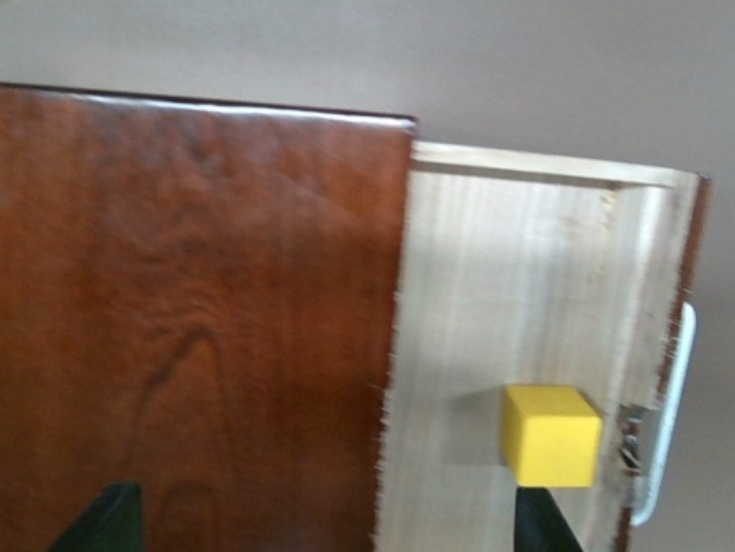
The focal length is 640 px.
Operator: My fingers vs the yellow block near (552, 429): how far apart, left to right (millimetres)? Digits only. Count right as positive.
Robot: 124
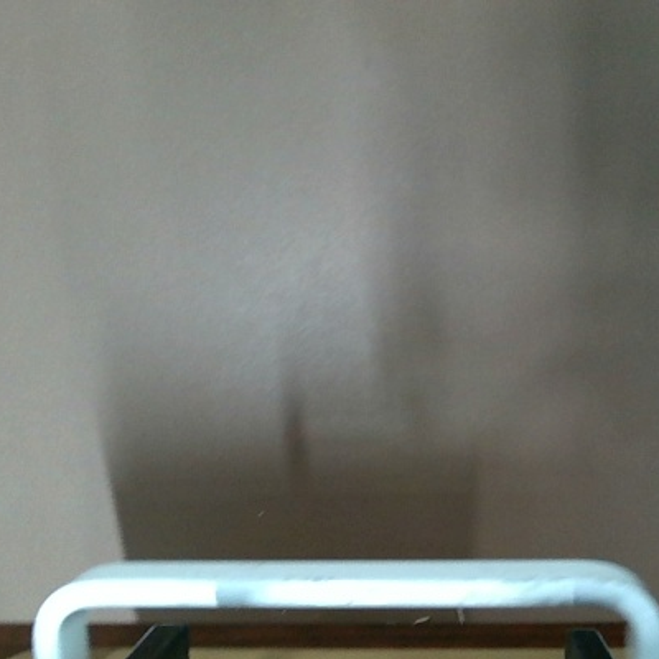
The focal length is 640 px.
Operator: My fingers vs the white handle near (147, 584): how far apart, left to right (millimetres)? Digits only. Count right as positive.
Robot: -62
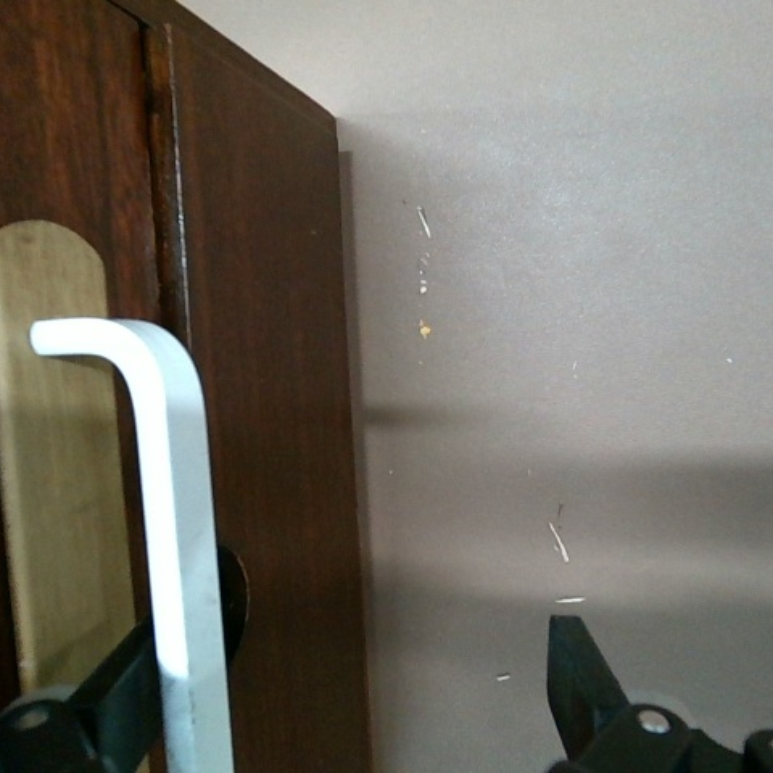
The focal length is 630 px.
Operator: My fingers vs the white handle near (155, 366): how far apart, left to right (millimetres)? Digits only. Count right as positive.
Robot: -37
